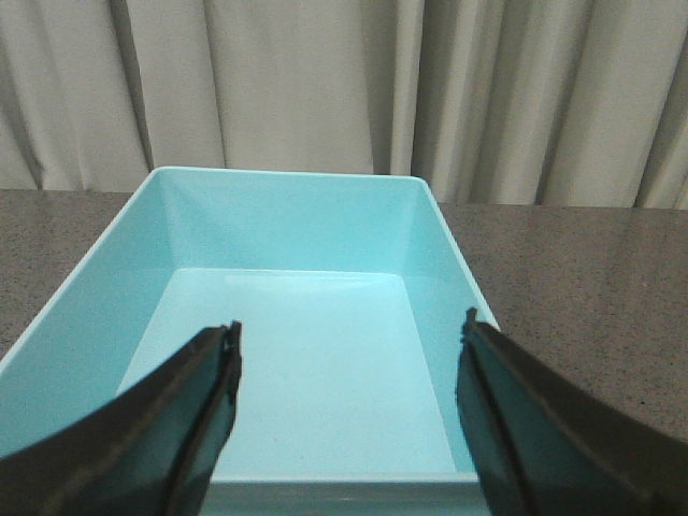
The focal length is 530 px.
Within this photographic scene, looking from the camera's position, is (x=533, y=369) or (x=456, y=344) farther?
(x=456, y=344)

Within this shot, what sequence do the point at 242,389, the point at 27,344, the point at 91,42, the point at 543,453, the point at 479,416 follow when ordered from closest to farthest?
1. the point at 543,453
2. the point at 479,416
3. the point at 27,344
4. the point at 242,389
5. the point at 91,42

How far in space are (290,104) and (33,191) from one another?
13.06 inches

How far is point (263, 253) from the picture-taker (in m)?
0.50

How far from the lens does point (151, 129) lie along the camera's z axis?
61.5 cm

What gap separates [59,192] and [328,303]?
0.40m

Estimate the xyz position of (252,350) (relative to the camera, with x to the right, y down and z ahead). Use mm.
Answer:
(-71, 90, 406)

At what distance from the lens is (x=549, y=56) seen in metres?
0.62

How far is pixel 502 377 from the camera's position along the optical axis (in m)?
0.09

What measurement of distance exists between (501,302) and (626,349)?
106 millimetres

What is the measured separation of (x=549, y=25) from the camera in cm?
60.7

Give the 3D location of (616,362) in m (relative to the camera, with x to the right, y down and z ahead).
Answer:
(0.215, 0.102, 0.421)

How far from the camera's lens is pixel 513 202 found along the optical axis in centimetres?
71.0

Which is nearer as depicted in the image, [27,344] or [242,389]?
[27,344]

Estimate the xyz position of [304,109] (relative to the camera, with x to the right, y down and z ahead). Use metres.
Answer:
(-0.048, -0.148, 0.626)

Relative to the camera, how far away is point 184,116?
2.008ft

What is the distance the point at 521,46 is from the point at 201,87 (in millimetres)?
382

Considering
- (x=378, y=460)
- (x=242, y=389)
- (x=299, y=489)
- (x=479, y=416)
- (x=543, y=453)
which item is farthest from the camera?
(x=242, y=389)

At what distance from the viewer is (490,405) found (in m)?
0.10

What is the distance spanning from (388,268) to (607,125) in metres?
0.36

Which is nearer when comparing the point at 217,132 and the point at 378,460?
the point at 378,460

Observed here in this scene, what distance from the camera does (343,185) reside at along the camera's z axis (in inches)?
18.59

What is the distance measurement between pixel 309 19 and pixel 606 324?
1.406ft
